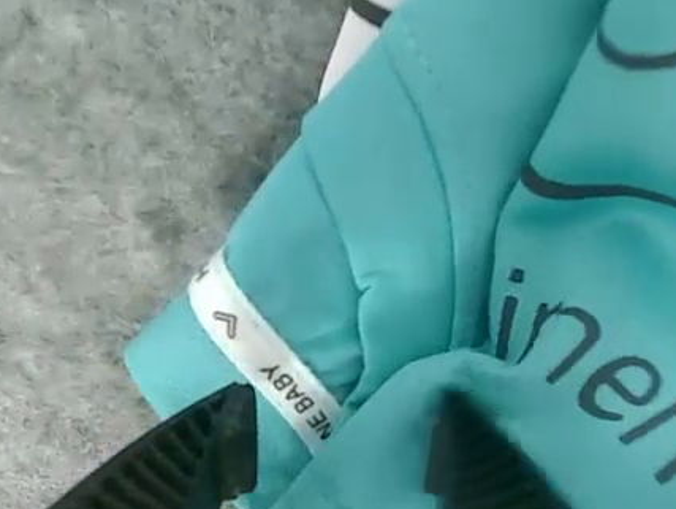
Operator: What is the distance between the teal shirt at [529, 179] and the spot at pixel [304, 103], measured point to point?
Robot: 2.4 inches
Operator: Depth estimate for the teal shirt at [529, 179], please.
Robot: 4.5 inches
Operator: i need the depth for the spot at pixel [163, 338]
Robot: 5.3 inches
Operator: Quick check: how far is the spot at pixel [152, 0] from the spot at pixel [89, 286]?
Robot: 2.7 inches
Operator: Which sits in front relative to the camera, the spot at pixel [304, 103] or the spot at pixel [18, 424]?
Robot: the spot at pixel [304, 103]
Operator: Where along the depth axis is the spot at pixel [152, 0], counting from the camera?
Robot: 5.8 inches
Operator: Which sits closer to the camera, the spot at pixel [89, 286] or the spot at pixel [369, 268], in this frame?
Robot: the spot at pixel [369, 268]
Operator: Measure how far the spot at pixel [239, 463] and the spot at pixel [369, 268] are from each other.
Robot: 1.5 inches
